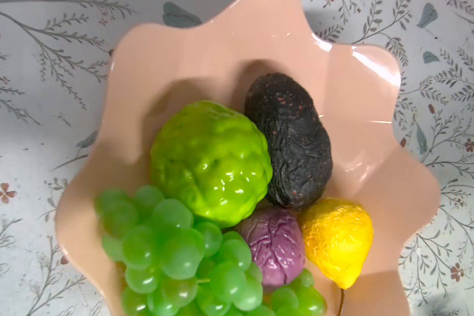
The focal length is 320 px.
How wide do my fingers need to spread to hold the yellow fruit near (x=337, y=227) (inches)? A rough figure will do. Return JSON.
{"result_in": 2}
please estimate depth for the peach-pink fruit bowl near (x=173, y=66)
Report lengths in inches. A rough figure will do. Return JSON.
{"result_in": 8}
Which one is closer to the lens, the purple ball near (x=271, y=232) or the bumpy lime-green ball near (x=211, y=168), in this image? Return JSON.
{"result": "bumpy lime-green ball"}
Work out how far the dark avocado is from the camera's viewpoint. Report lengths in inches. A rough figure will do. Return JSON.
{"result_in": 8}
